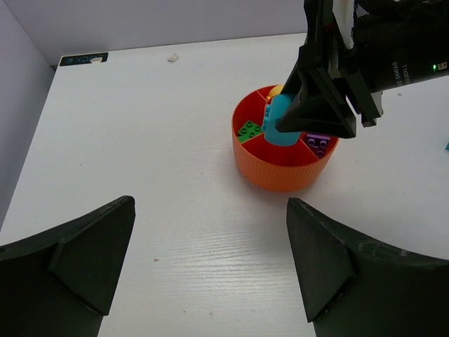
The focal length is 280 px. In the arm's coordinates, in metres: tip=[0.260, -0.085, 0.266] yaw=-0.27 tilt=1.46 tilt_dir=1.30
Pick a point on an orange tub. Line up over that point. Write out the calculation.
Orange tub: pixel (281, 176)
Going straight down, the gripper lands at: (221, 288)
Error right in the image ≈ 0.082 m
Error up in the image ≈ 0.127 m
Image right, in the arm's axes = (cos(yaw), sin(yaw)) = (cos(-0.27), sin(-0.27)) = (0.964, -0.267)
Image up, in the arm's axes = (-sin(yaw), cos(yaw)) = (0.267, 0.964)
Move = error right × image right + error up × image up = 0.082 × (0.964, -0.267) + 0.127 × (0.267, 0.964) = (0.113, 0.101) m
Target = tip + move = (0.260, -0.085) + (0.113, 0.101) = (0.373, 0.016) m
Length of the move = √(0.113² + 0.101²) = 0.152 m
Lined up before moving (within 0.02 m)? 0.152 ≥ 0.02, so no
